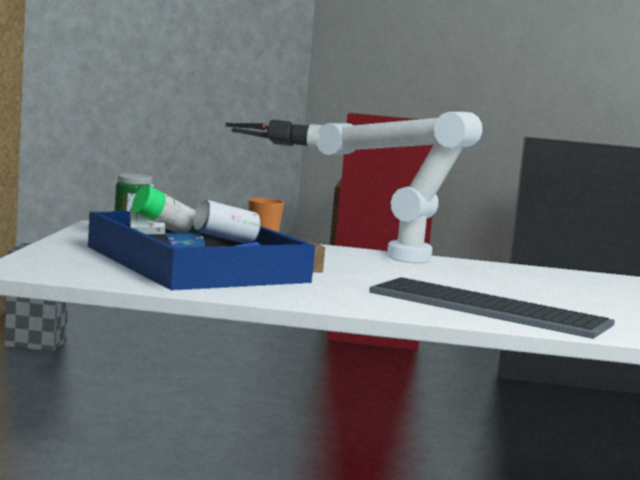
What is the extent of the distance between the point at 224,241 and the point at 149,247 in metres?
0.225

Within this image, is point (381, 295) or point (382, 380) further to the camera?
point (382, 380)

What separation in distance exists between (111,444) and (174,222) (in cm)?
113.9

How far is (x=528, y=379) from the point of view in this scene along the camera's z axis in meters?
4.047

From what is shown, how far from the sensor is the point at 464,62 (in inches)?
195.26

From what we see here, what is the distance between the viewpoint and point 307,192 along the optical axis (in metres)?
5.942

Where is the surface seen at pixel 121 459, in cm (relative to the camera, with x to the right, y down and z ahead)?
(-54.6, 60.4, 297.4)

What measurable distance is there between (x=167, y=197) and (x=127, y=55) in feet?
10.560

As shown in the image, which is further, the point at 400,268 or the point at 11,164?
the point at 11,164

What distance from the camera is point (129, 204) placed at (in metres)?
2.305

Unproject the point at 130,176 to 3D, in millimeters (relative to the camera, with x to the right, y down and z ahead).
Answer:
(-406, -136, 2315)

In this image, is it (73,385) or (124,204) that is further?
(73,385)

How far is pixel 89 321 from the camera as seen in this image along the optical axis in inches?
171.65

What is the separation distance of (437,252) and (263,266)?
319.5 cm

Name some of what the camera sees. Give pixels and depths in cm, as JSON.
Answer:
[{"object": "bottle", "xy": [163, 210], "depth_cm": 214.6}, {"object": "keyboard", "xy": [495, 307], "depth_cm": 194.2}]

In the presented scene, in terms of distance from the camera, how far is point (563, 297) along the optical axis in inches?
85.18

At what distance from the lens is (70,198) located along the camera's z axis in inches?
203.76

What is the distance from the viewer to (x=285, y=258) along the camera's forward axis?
2.045 meters
